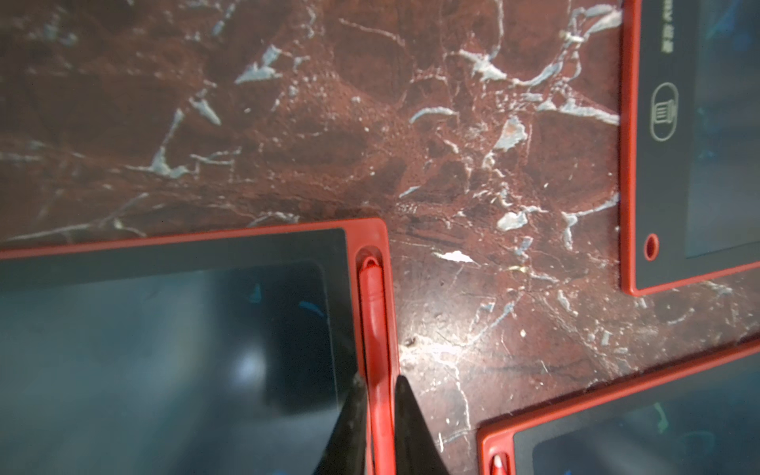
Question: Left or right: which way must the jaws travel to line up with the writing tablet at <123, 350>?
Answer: left

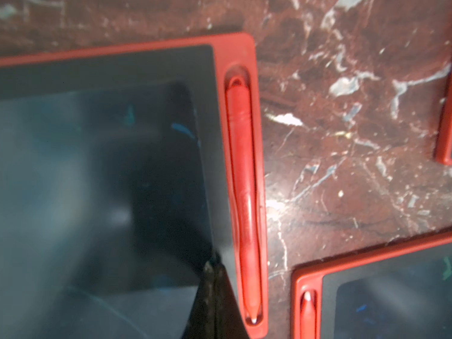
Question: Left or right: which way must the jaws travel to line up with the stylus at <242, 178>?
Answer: right

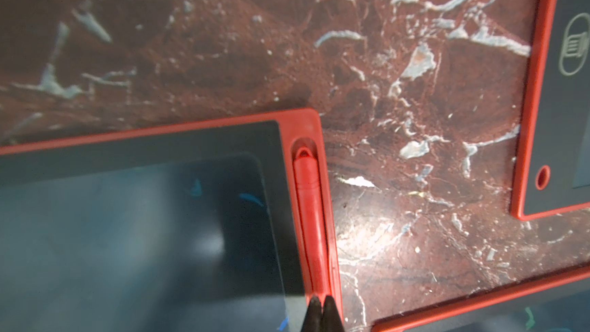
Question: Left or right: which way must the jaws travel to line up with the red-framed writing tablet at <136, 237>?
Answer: left

